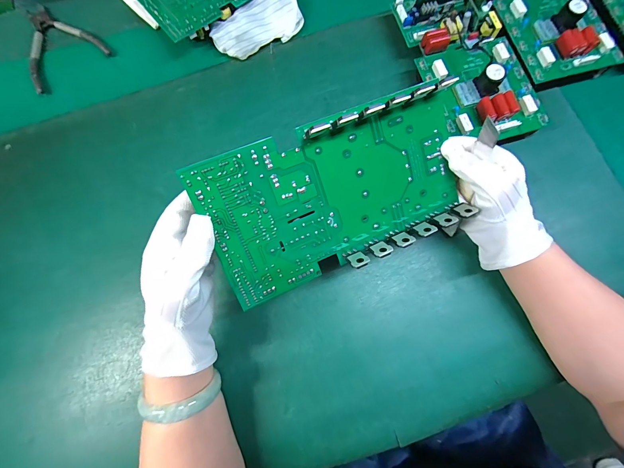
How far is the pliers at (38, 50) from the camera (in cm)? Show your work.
Edges: (42, 6), (42, 94)
True size parallel to the image plane ≈ 12.5 cm
Size in the image = 94 − 6 = 88 px
Focal length ≈ 300 px
Distance from the camera = focal length × true size / size in the image = 300 × 12.5 / 88 = 42.6 cm
